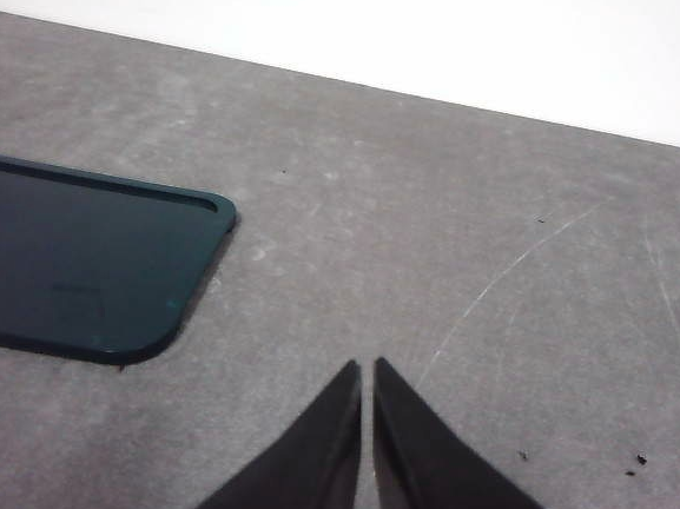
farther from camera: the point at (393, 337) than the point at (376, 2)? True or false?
false
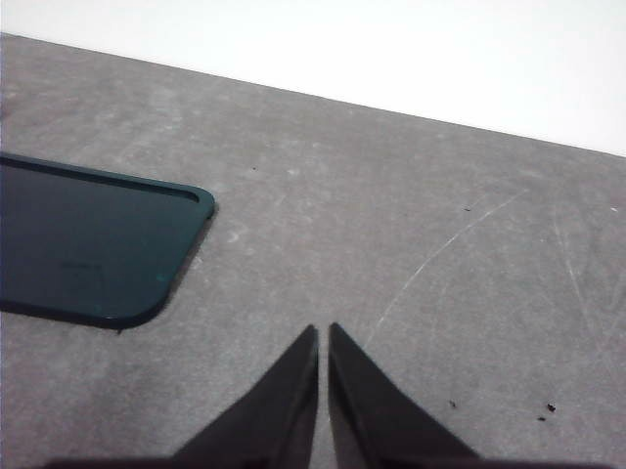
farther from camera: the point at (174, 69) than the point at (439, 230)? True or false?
true
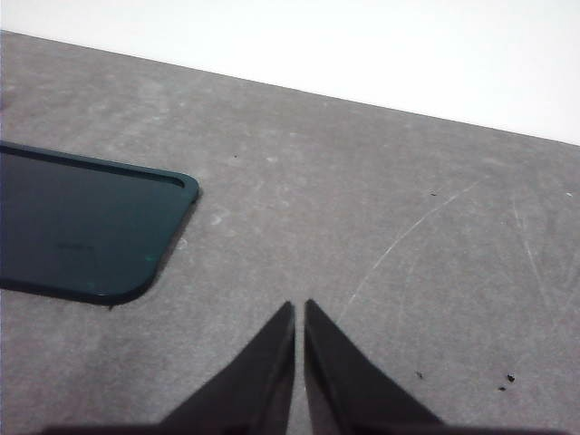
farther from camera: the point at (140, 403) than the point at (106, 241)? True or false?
false
